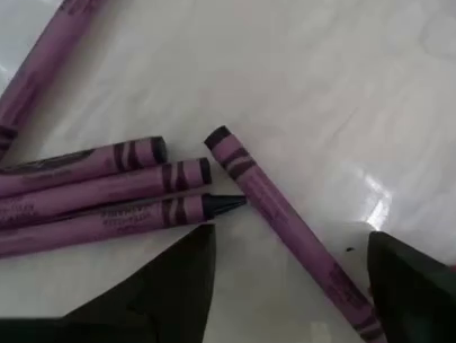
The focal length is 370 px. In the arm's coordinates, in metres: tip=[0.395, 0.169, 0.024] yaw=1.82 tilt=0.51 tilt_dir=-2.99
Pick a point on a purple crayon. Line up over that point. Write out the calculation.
Purple crayon: pixel (292, 235)
Where the gripper would land: (289, 247)
Gap right in the image ≈ 0.001 m
Gap up in the image ≈ 0.003 m
Image right, in the arm's axes = (cos(yaw), sin(yaw)) = (cos(1.82), sin(1.82)) = (-0.247, 0.969)
Image up, in the arm's axes = (-sin(yaw), cos(yaw)) = (-0.969, -0.247)
Move = gap right × image right + gap up × image up = 0.001 × (-0.247, 0.969) + 0.003 × (-0.969, -0.247) = (-0.003, 0.000) m
New position = tip + move = (0.395, 0.169) + (-0.003, 0.000) = (0.392, 0.169) m
Distance to move = √((-0.003)² + 0.000²) = 0.003 m
Lined up already (within 0.02 m)? 0.003 < 0.02, so yes
